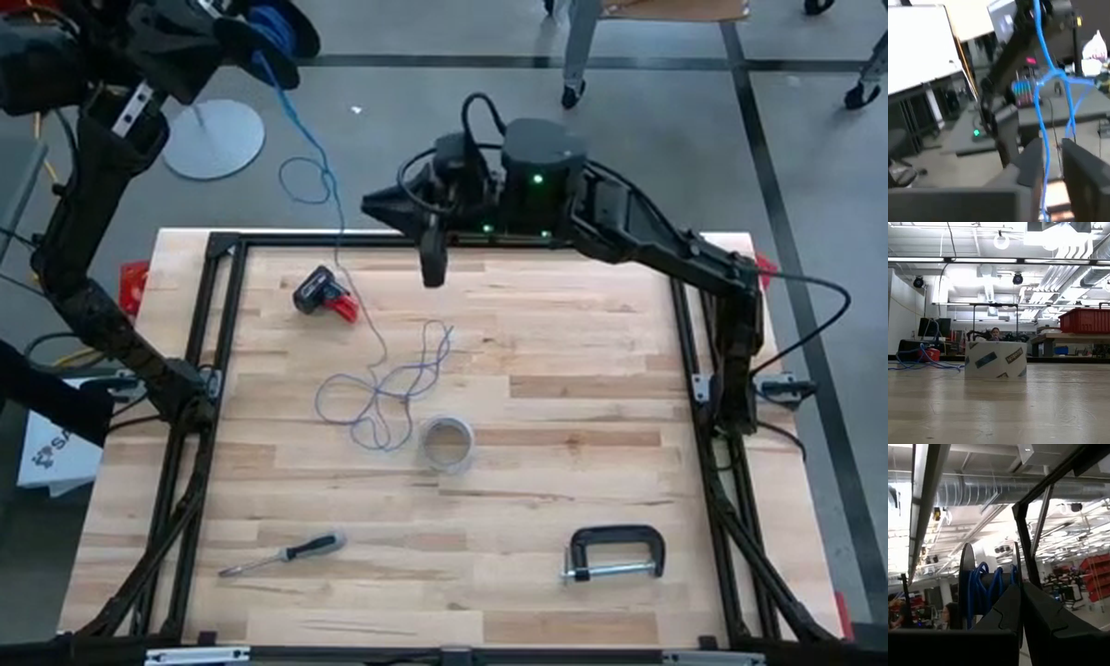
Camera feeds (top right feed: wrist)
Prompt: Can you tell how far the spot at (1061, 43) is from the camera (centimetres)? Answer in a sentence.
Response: From the lens, the spot at (1061, 43) is about 292.2cm away.

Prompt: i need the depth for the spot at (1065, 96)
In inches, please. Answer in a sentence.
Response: In camera coordinates, the spot at (1065, 96) has a depth of 37.8in.

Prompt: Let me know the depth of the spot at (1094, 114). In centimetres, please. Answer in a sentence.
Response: The estimated depth of the spot at (1094, 114) from the camera is 76.2cm.

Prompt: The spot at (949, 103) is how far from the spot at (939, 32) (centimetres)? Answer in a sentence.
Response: The segment joining the spot at (939, 32) and the spot at (949, 103) has a length of 115.7cm.

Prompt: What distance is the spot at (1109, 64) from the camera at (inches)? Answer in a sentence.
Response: Measured from the camera, the spot at (1109, 64) is 83.5in away.

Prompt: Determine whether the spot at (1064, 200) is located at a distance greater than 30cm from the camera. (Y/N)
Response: Y

